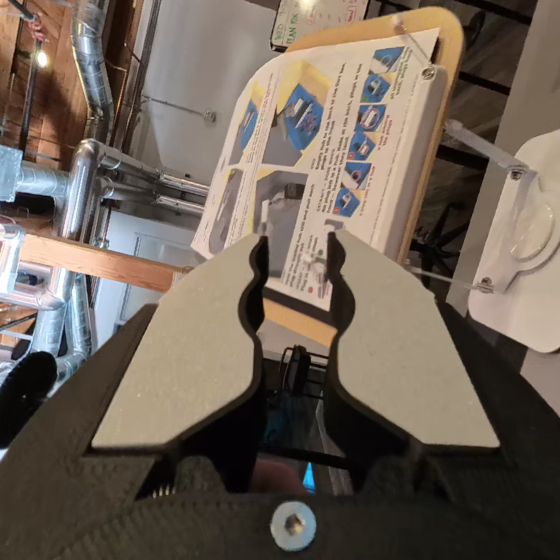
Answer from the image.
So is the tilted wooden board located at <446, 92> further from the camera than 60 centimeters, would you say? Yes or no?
no

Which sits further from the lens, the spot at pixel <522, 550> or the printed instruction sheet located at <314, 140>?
the printed instruction sheet located at <314, 140>

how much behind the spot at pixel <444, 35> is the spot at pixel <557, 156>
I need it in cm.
roughly 5.1 centimeters

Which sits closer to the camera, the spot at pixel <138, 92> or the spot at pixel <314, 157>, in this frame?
the spot at pixel <314, 157>

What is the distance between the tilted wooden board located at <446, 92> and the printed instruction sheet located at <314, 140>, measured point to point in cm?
roughly 14.1 centimeters

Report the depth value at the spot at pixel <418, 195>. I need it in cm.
roughly 33.0 centimeters

